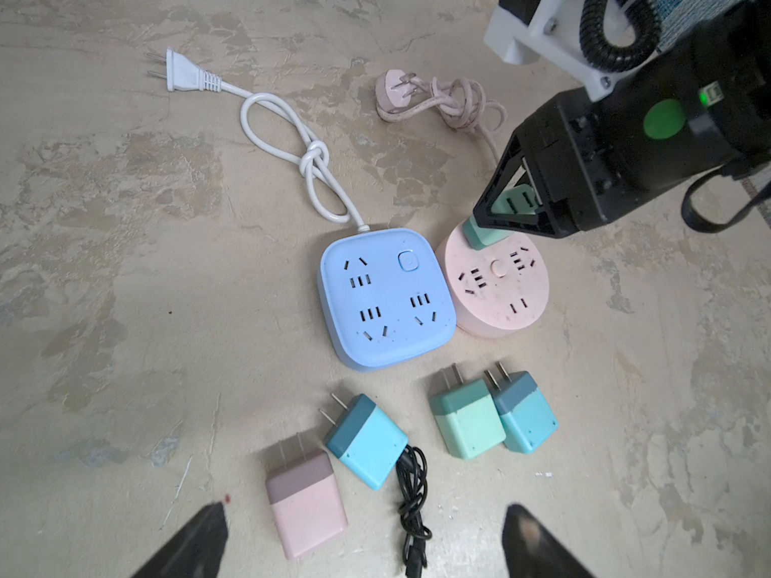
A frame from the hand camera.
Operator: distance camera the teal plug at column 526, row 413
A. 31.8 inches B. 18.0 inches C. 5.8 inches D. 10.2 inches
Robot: D.
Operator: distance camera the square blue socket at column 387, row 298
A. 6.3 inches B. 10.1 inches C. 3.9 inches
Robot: B.
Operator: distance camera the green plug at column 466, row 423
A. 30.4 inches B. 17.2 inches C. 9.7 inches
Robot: C.
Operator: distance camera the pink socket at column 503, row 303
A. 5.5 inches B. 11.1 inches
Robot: B.
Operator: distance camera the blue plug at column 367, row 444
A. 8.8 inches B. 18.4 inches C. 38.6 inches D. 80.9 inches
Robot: A.
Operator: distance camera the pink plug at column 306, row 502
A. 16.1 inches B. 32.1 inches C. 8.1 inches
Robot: C.
